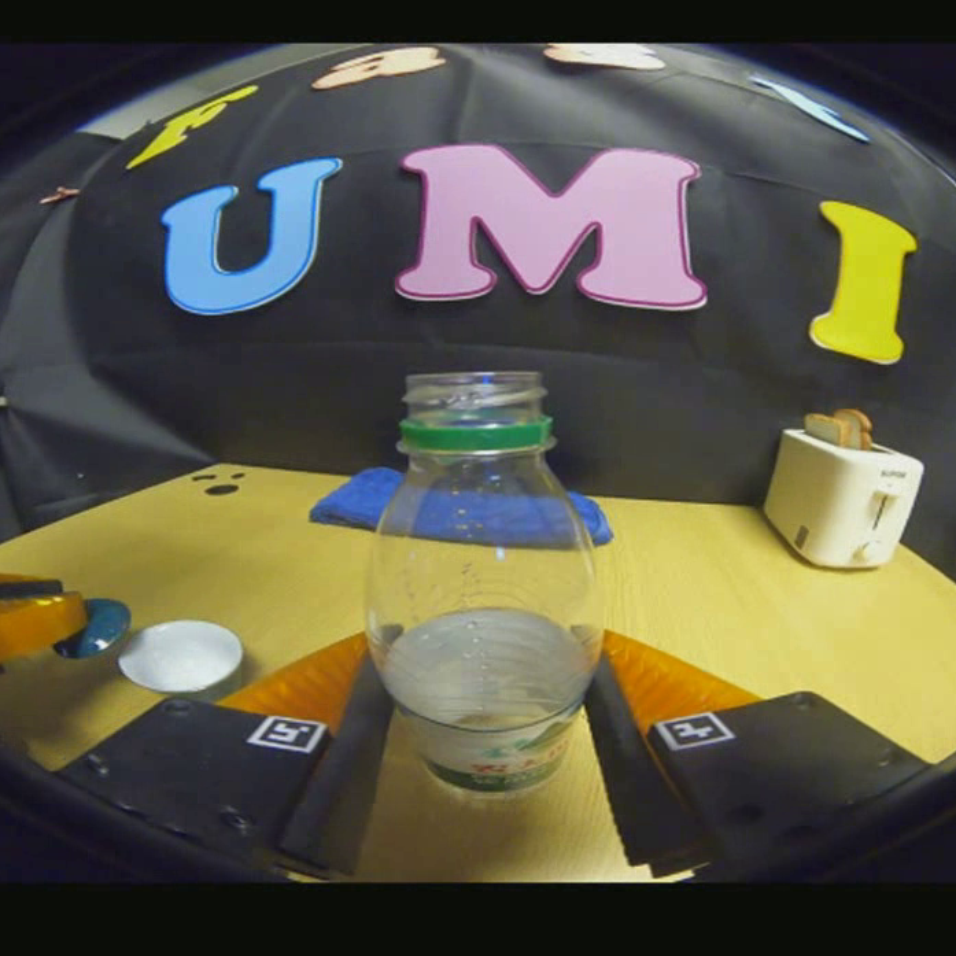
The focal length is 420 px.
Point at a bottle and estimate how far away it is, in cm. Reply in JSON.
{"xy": [479, 571], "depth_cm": 9.2}
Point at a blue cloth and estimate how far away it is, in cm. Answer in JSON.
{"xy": [516, 520], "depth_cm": 9.4}
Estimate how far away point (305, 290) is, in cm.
46.5
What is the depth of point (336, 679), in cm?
10.4
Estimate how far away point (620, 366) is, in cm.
48.5
